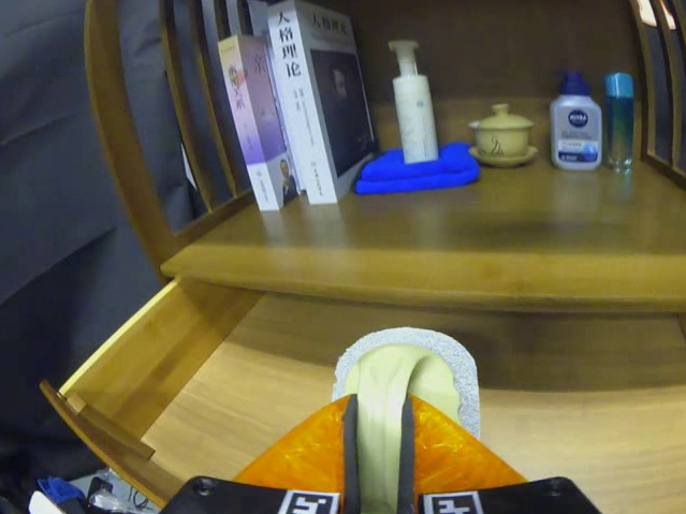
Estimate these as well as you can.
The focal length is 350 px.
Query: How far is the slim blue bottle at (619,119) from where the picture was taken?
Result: 28 cm
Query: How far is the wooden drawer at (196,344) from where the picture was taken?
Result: 33 cm
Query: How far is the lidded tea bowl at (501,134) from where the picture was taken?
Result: 35 cm
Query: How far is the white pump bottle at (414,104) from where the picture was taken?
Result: 37 cm
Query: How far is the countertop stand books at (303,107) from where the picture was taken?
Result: 33 cm
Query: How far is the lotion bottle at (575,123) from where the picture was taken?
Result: 30 cm
